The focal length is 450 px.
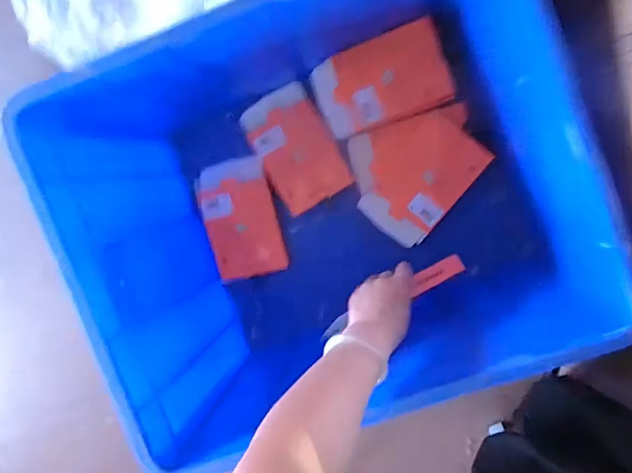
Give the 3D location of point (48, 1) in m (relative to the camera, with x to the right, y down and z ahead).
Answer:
(-0.272, -0.241, 0.468)

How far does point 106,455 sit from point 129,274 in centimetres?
58.1

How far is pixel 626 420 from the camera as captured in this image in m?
0.520

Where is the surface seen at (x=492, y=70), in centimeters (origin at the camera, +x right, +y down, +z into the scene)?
(24.0, -22.6, 58.8)

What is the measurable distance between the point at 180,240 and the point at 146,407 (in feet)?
0.910

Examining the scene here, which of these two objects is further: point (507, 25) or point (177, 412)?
point (177, 412)

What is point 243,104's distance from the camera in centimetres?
82.4

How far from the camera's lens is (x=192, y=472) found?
600 mm

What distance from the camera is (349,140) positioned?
2.588 ft

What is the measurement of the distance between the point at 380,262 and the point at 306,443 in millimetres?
492

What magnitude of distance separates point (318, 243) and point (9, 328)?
82.8 centimetres

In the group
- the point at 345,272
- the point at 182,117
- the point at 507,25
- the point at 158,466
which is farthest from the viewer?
the point at 345,272

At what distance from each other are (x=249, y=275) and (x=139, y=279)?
232 mm

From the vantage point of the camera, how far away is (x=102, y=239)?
0.611m

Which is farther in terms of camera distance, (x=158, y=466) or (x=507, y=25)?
(x=158, y=466)

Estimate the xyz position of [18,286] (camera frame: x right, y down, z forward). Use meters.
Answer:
(-0.710, 0.117, 1.158)

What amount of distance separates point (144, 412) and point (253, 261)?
12.85 inches

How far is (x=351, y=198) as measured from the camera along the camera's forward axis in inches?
32.67

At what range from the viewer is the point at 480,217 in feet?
2.577

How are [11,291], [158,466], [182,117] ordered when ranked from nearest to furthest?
1. [158,466]
2. [182,117]
3. [11,291]

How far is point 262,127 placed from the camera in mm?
814

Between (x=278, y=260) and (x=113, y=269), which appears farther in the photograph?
(x=278, y=260)

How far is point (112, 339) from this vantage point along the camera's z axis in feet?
1.867
